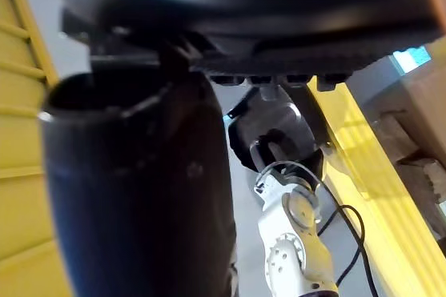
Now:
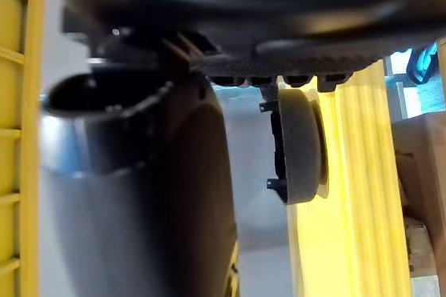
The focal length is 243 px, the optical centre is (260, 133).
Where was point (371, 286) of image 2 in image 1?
[390, 200]
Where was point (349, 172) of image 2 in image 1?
[351, 143]
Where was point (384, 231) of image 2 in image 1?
[385, 168]
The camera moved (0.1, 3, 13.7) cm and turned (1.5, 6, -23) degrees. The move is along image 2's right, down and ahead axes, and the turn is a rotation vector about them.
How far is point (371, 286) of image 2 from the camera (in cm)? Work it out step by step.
In image 1: (390, 200)
Lens distortion: small
With the camera's turn undone = (390, 200) rotated by (-1.5, -6, 23) degrees = (325, 243)
Parallax in x = 325 - 371 = -46 px
Pixels from centre = 325 - 260 = 65 px
Depth = (focal length * move right - pixels from centre * move ahead) / parallax = (243 * 0.1 - 65 * 13.7) / (-46) = (24.3 - 890.5) / (-46) = -866.2 / (-46) = 18.8 cm
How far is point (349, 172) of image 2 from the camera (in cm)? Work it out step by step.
In image 1: (351, 143)
Lens distortion: small
With the camera's turn undone = (351, 143) rotated by (-1.5, -6, 23) degrees = (312, 178)
Parallax in x = 312 - 349 = -37 px
Pixels from centre = 312 - 260 = 52 px
Depth = (focal length * move right - pixels from centre * move ahead) / parallax = (243 * 0.1 - 52 * 13.7) / (-37) = (24.3 - 712.4) / (-37) = -688.1 / (-37) = 18.6 cm
